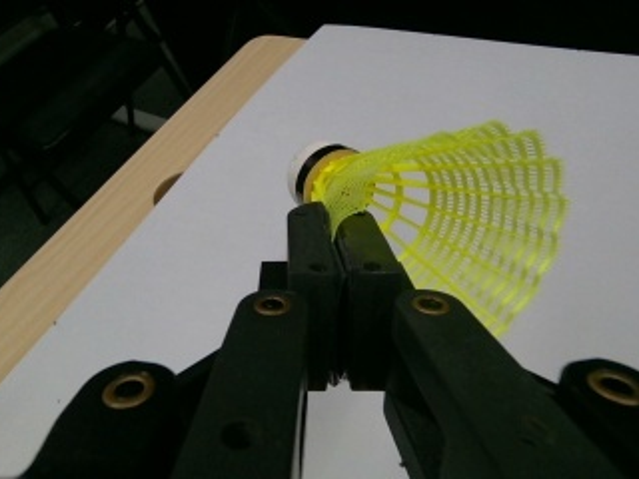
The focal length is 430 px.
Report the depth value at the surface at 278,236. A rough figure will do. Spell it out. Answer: Thirty-one centimetres
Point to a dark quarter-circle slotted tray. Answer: Dark quarter-circle slotted tray not found
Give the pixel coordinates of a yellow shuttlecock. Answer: 462,224
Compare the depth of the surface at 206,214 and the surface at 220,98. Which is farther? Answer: The surface at 220,98
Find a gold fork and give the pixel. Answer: Gold fork not visible
